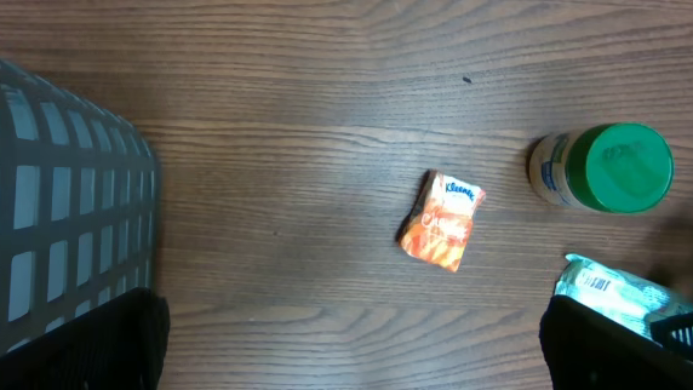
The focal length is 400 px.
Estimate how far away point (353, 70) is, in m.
0.352
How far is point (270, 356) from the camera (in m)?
0.352
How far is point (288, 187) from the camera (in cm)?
35.1
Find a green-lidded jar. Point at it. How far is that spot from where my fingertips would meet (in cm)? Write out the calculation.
Where the fingertips would meet: pixel (347, 312), depth ~ 9.5 cm
Green-lidded jar: pixel (601, 166), depth ~ 27.6 cm
Ahead = object depth - fingertip depth = 27.6 - 9.5 = 18.1 cm
Right of the fingertips ~ 17.7 cm
Down from the fingertips ~ -3.8 cm
Straight-line distance = sqrt(ahead**2 + right**2 + down**2) = sqrt(18.1**2 + 17.7**2 + (-3.8)**2) = 25.6 cm
